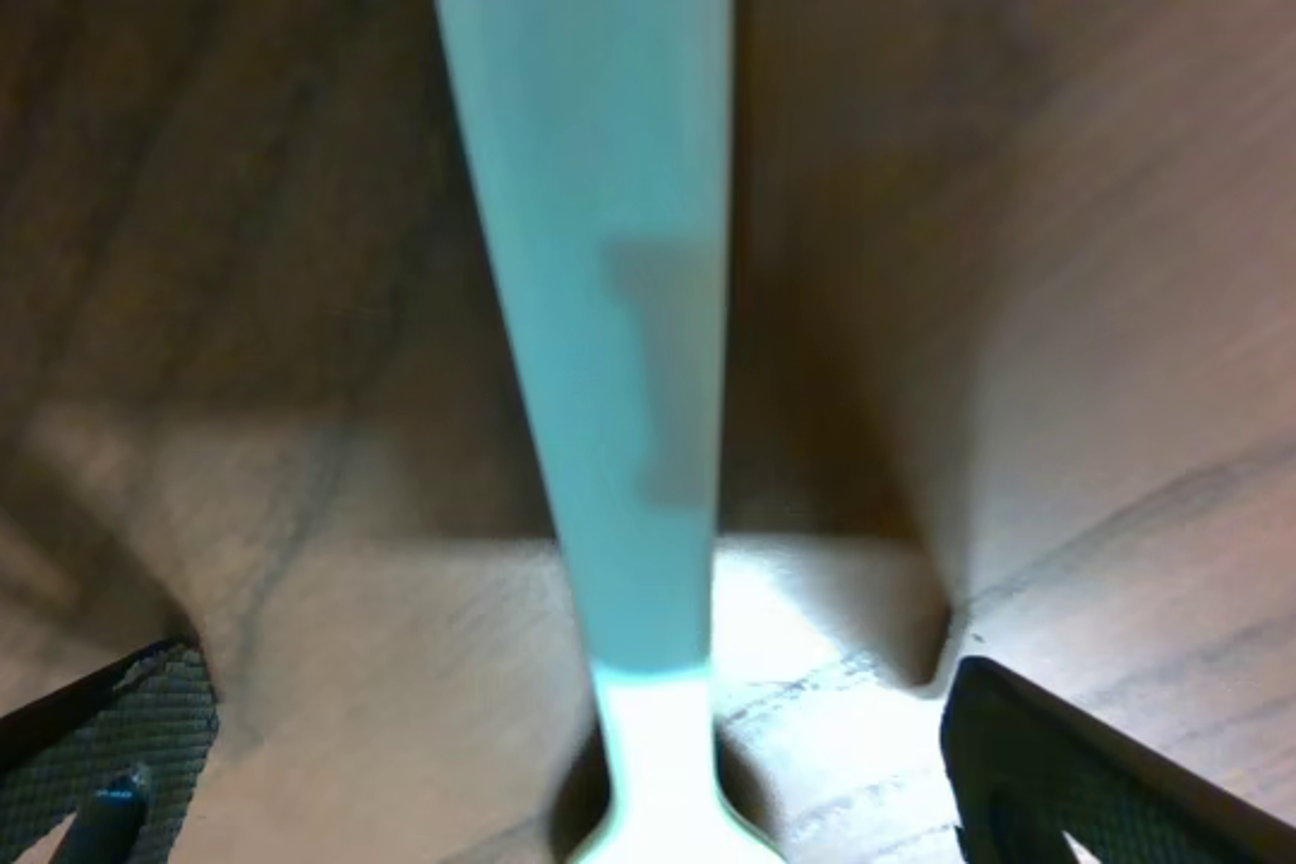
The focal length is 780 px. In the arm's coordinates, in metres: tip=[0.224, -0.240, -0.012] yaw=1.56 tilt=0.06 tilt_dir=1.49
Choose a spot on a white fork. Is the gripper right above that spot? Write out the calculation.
White fork: at (589, 75)
Going straight down, the gripper lands at: (561, 699)
Error right in the picture ~ 0.001 m
Error up in the picture ~ 0.071 m
Picture right, in the arm's axes = (cos(yaw), sin(yaw)) = (cos(1.56), sin(1.56)) = (0.011, 1.000)
Picture up, in the arm's axes = (-sin(yaw), cos(yaw)) = (-1.000, 0.011)
Move = error right * picture right + error up * picture up = 0.001 * (0.011, 1.000) + 0.071 * (-1.000, 0.011) = (-0.071, 0.002) m
Target = tip + move = (0.224, -0.240) + (-0.071, 0.002) = (0.153, -0.238) m
Distance to move = sqrt((-0.071)**2 + 0.002**2) = 0.071 m
Lined up (within 0.02 m)? 0.071 >= 0.02, so no
